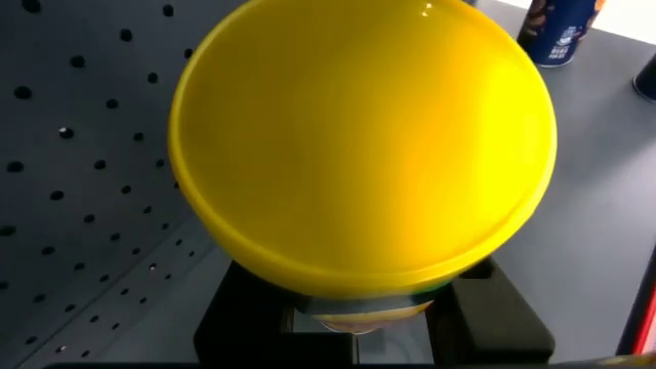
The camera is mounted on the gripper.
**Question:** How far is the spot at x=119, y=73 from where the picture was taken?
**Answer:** 19.3 cm

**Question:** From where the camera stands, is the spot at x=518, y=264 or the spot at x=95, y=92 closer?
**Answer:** the spot at x=95, y=92

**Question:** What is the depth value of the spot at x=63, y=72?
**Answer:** 17.3 cm

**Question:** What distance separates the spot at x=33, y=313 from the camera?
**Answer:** 22.0 cm

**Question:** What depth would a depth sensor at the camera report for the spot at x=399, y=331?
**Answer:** 24.9 cm

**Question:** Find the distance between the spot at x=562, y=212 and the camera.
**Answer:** 28.7 cm

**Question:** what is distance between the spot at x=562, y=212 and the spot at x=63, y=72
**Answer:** 36.8 cm

